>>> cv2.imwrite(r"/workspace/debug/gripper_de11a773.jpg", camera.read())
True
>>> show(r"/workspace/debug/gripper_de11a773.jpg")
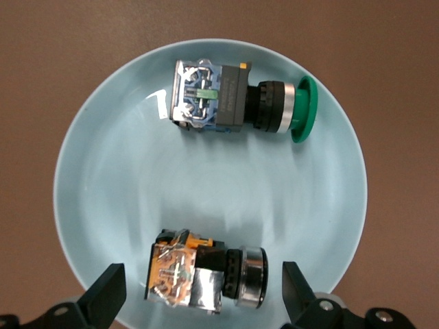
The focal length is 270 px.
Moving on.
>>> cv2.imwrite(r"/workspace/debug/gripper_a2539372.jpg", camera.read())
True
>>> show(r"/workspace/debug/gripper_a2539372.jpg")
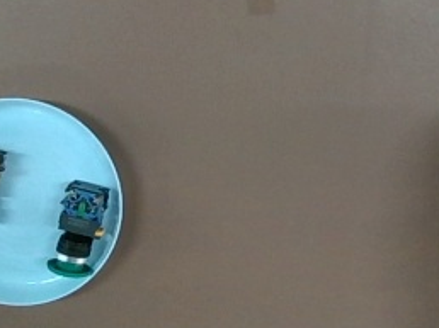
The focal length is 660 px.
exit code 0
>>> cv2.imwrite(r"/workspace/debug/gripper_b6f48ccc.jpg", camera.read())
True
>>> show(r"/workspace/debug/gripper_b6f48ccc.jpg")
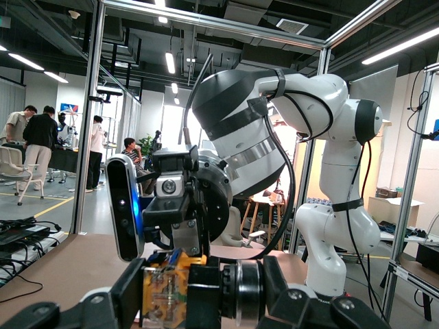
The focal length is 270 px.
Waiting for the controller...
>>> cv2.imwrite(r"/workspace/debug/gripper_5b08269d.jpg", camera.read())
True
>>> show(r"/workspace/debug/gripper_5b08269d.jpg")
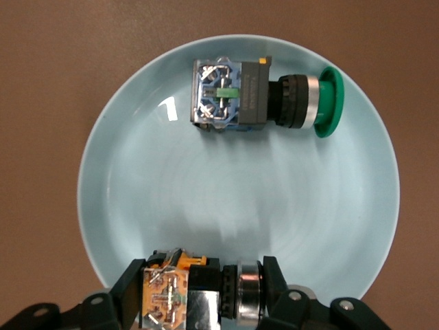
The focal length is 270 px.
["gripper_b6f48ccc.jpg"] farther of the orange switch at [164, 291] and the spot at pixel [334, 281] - The spot at pixel [334, 281]
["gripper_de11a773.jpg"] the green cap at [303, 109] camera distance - 0.14 metres
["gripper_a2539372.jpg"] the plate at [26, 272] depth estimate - 0.61 metres
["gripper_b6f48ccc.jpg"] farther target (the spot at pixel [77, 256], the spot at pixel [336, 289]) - The spot at pixel [77, 256]
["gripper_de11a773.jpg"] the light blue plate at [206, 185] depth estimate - 0.17 metres
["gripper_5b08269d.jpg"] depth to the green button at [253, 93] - 0.13 metres
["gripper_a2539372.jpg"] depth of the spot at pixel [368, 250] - 0.60 metres
